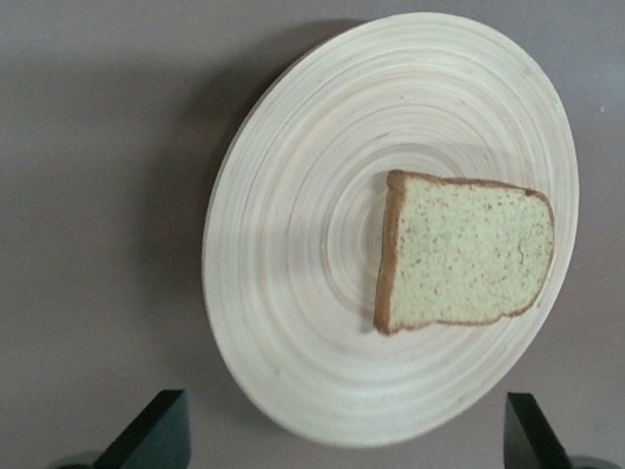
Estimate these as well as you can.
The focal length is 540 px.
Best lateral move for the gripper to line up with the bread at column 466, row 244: right.
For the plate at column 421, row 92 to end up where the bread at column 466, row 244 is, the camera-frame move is 36 millimetres to the right, 102 millimetres down and 39 millimetres forward.
